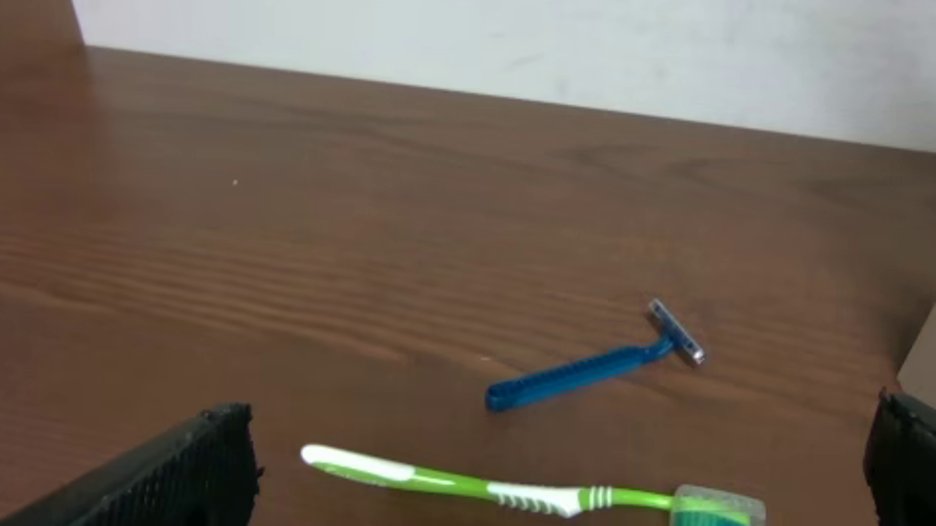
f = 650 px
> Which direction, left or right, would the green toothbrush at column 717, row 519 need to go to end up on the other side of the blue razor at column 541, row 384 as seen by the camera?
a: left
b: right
a
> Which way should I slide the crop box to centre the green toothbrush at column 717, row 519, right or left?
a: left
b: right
b
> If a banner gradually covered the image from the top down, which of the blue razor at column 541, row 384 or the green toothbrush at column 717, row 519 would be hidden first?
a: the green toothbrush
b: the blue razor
b
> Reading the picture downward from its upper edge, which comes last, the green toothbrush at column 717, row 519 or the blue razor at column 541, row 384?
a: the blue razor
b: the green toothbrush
b
